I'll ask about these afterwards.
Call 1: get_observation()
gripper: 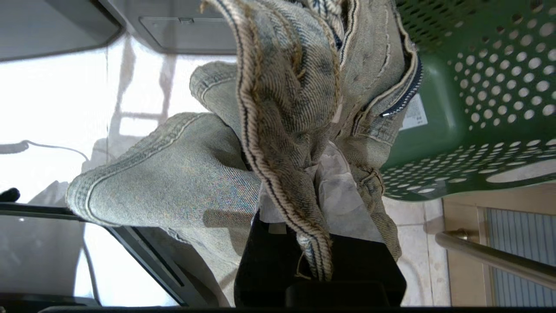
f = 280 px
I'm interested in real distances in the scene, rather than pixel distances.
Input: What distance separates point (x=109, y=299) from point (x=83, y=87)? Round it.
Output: approximately 46cm
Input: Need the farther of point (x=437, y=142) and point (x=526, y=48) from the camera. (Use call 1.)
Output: point (x=437, y=142)
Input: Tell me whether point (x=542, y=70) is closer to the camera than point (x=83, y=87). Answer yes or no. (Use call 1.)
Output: yes
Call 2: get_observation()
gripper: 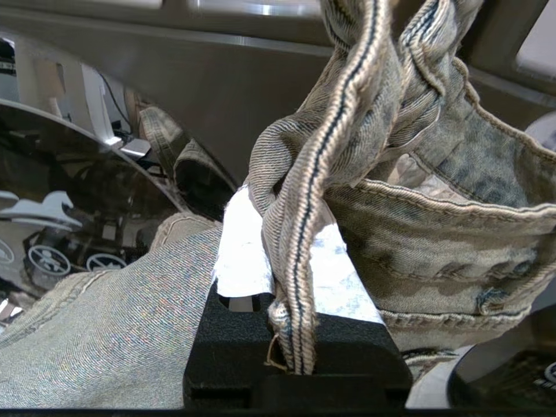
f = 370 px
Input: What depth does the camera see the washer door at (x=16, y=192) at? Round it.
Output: approximately 38cm
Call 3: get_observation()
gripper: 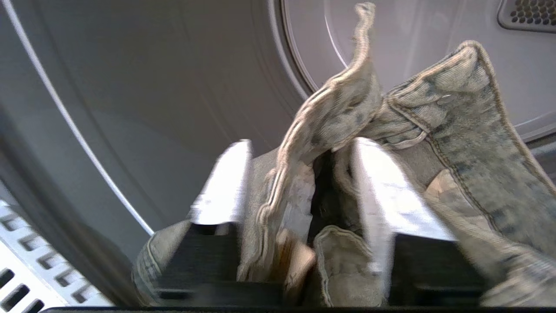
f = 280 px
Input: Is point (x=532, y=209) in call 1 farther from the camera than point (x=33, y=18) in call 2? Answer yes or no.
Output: yes
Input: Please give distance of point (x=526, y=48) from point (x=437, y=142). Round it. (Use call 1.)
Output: approximately 21cm
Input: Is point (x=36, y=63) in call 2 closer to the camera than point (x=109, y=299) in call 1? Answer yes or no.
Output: yes
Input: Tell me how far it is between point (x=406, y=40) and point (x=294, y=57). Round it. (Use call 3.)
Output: approximately 20cm
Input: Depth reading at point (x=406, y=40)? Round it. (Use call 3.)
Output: approximately 48cm
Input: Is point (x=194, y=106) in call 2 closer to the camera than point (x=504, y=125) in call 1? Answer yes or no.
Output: yes
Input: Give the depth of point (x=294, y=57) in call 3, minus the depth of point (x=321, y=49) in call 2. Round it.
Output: 28cm
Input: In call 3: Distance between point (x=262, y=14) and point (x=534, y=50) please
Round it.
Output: approximately 43cm
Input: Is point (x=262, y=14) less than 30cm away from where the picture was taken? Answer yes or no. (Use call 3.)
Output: no
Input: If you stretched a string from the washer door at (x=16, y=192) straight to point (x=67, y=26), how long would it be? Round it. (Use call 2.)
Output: approximately 22cm
